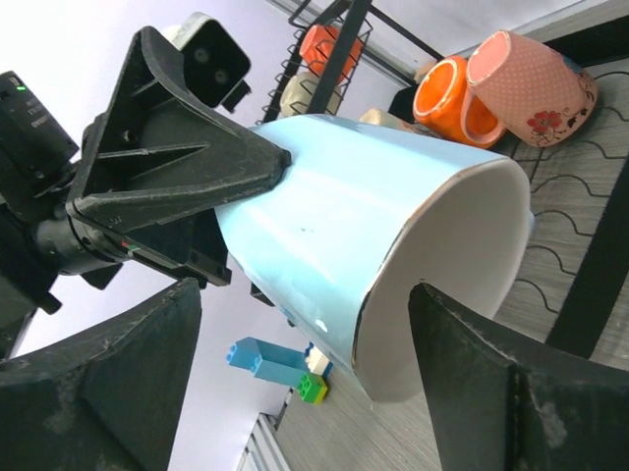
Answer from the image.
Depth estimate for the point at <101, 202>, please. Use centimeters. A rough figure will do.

16 cm

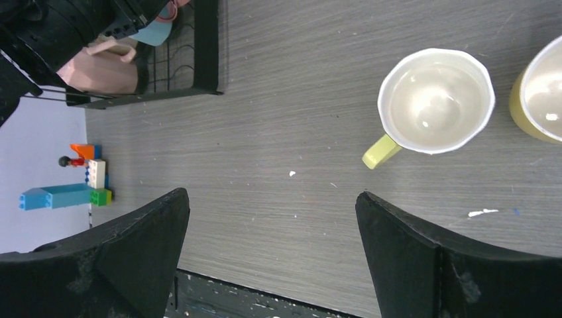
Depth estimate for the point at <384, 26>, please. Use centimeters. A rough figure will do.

35 cm

